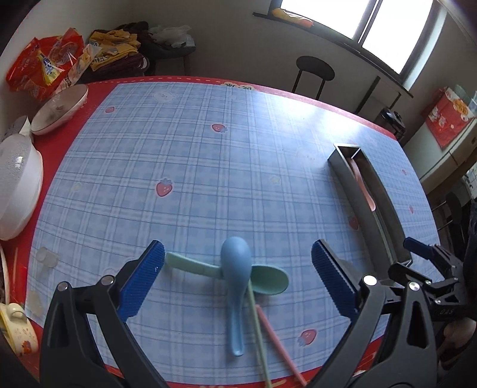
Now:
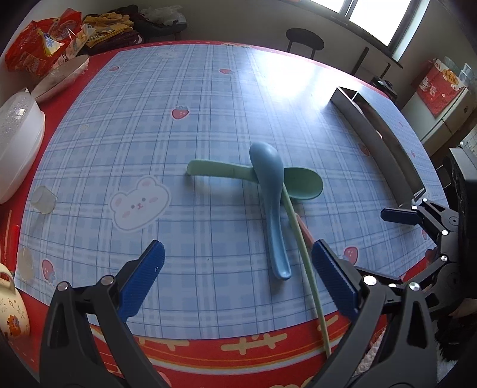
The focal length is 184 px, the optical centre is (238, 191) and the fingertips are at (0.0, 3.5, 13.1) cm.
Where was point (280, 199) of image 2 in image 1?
[244, 295]
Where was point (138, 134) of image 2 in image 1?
[125, 209]
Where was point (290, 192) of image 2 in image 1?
[255, 287]
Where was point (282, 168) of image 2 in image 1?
[249, 268]
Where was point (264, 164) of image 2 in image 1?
[231, 267]
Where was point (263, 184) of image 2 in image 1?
[228, 283]
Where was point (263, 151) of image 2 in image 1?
[232, 252]
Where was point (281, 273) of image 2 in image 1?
[235, 352]
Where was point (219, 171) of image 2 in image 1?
[191, 268]
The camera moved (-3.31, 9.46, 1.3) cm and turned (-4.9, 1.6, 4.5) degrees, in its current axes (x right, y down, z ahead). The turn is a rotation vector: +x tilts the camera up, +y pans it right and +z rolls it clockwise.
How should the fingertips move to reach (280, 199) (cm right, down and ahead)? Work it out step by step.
In image 1: (244, 295)
Lens distortion: too large to triangulate
Estimated depth ≈ 19.2 cm
Right of the camera = (x − centre x) × depth / focal length = (280 − 238) × 19.2 / 184 = 4.4 cm
Down from the camera = (y − centre y) × depth / focal length = (199 − 191) × 19.2 / 184 = 0.8 cm
Offset = (right, down, depth) − fingertips = (4.4, 0.8, 19.2) − (0.0, 3.5, 13.1) = (4.4, -2.7, 6.1) cm
Would closing now pinch that exact spot? no
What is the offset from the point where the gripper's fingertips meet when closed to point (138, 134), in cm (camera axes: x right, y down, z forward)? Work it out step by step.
In image 1: (125, 209)
Lens distortion: too large to triangulate
Estimated depth ≈ 20.8 cm
Right of the camera ≈ -13.1 cm
Down from the camera ≈ -7.6 cm
Offset = (right, down, depth) − fingertips = (-13.1, -7.6, 20.8) − (0.0, 3.5, 13.1) = (-13.1, -11.1, 7.7) cm
Would closing now pinch that exact spot? no
